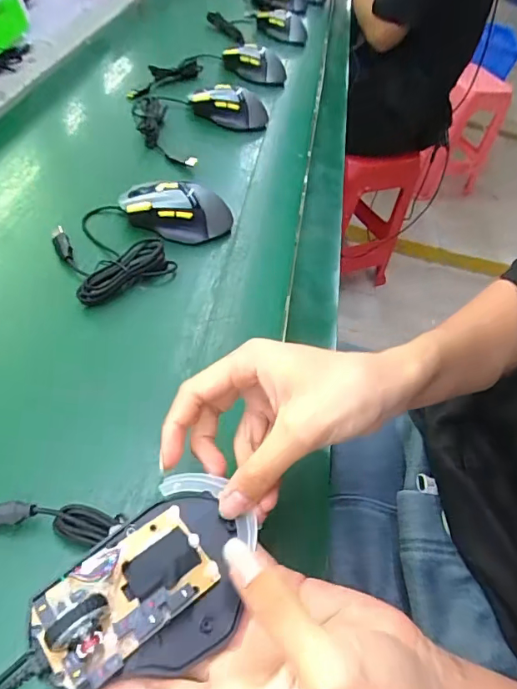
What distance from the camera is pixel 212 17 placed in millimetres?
928

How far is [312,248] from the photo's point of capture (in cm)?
50.9

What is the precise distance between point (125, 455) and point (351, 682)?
38.6 cm

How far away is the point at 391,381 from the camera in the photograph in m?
0.259

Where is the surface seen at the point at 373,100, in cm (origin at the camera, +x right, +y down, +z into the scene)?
(27.4, -58.4, 110.7)

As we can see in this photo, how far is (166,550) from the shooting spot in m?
0.236

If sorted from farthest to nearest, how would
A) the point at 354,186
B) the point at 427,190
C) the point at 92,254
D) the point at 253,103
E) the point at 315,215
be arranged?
the point at 427,190, the point at 354,186, the point at 253,103, the point at 315,215, the point at 92,254

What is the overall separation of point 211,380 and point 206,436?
3.8cm

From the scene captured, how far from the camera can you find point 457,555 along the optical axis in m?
0.368

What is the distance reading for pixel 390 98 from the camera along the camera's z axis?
3.717ft

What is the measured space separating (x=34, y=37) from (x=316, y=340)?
0.663 metres

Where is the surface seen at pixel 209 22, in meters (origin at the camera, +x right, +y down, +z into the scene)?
(-0.097, -0.641, 0.921)

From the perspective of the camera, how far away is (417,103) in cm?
117.7

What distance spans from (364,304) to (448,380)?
122.5 centimetres

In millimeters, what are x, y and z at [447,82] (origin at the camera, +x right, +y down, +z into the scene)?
(482, -668, 1181)

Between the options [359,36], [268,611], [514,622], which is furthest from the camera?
[359,36]

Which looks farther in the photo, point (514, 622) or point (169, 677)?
point (514, 622)

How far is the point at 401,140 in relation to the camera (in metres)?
1.237

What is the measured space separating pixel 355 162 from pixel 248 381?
3.660 feet

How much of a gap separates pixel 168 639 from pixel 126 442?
318 millimetres

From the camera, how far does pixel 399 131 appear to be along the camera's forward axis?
1.201 meters

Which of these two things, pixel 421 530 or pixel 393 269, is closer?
pixel 421 530

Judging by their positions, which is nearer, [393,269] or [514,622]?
[514,622]
